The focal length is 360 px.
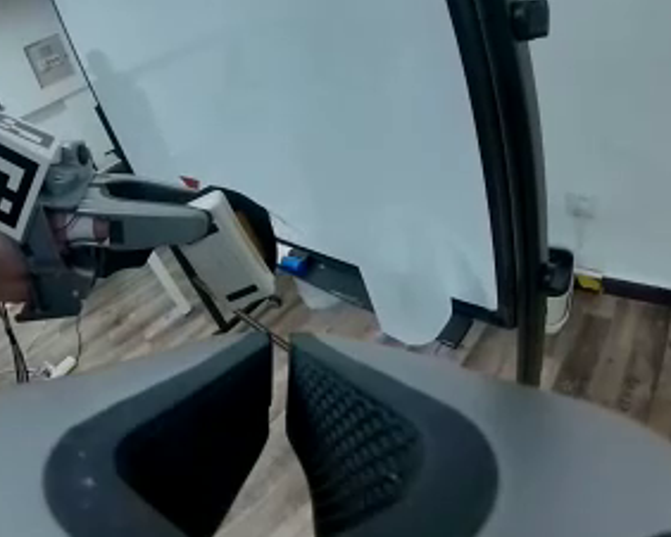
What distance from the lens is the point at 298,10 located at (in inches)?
9.96

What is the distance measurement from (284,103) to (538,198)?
26.0 cm

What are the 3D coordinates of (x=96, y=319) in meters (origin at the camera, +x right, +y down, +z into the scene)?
(-1.514, 0.409, 2.079)

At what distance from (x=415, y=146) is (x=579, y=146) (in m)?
0.999

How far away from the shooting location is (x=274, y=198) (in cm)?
50.0

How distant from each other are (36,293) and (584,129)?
126.9 centimetres

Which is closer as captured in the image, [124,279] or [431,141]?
[431,141]

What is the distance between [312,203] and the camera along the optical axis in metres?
0.442

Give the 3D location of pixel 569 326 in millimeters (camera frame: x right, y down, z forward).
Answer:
(807, 234, 1207)

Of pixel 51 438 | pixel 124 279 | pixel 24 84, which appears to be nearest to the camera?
pixel 51 438

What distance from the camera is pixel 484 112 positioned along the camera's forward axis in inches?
8.74

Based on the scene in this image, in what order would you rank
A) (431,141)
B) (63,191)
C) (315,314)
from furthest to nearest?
(315,314), (431,141), (63,191)

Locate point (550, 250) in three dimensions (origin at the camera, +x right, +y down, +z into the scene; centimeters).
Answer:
(77.8, -3.2, 125.6)

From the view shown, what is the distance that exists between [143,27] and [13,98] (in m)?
4.332

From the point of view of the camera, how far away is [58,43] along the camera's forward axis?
2871mm

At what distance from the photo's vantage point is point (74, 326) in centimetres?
205.6

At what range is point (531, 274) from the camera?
0.924 feet

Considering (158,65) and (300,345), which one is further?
(158,65)

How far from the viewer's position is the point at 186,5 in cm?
33.6

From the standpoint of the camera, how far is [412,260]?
38.2cm

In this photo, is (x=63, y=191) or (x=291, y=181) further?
(x=291, y=181)

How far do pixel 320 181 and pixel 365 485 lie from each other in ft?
1.150

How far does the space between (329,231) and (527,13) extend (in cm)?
33.2
